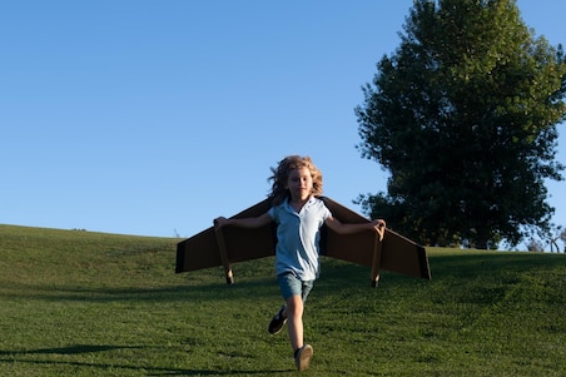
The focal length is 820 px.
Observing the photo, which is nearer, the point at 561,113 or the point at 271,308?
the point at 271,308

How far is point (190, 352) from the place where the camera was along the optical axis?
365 inches

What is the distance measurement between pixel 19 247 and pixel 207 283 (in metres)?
7.26

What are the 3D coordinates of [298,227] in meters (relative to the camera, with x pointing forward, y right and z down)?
(8.81, 0.17, 0.42)

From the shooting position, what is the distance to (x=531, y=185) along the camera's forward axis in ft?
116

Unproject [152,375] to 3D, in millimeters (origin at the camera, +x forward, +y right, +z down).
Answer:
(7952, -1281, 1826)

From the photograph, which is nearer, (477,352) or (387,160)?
(477,352)

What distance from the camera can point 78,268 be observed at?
1943 centimetres

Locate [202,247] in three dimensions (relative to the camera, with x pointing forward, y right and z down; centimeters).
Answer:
(1016, -101, 73)

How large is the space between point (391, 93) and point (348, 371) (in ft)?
95.6

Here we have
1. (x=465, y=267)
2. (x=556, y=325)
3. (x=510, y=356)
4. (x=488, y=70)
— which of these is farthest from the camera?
(x=488, y=70)

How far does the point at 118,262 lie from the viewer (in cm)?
2029

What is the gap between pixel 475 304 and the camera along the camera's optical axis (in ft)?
41.3

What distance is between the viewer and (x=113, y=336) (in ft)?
34.0

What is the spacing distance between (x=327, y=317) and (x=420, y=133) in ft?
77.7

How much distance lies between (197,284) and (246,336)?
6.95 metres

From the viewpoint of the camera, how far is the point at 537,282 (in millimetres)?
13723

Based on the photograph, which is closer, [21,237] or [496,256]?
[496,256]

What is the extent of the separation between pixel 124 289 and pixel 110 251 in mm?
5387

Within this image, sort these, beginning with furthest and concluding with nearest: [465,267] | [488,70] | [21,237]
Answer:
1. [488,70]
2. [21,237]
3. [465,267]

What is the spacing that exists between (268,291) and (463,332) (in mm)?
4998

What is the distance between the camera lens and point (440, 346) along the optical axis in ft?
32.3

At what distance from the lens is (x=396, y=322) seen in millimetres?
11433
